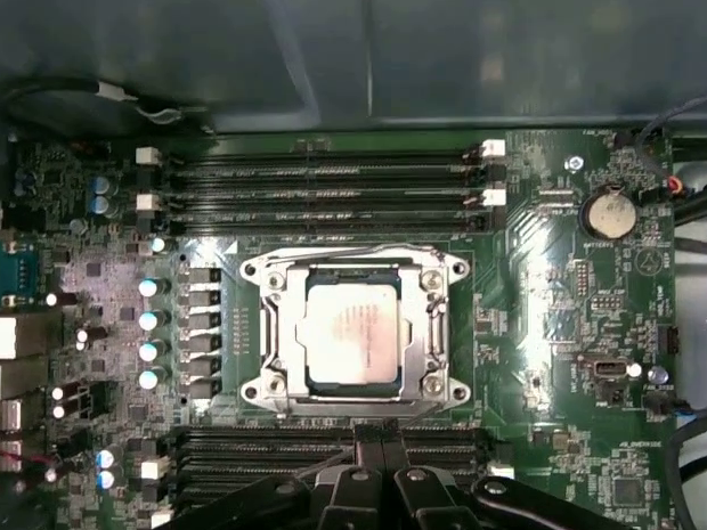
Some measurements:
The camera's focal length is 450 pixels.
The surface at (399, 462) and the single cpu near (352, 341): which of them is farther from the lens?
single cpu near (352, 341)

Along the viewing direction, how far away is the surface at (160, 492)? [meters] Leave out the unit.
0.190

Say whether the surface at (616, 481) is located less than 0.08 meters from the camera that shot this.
no

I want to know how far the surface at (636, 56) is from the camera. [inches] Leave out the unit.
5.6

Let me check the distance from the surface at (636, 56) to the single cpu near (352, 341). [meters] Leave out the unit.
0.144

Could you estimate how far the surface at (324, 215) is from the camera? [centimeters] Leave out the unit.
20.4

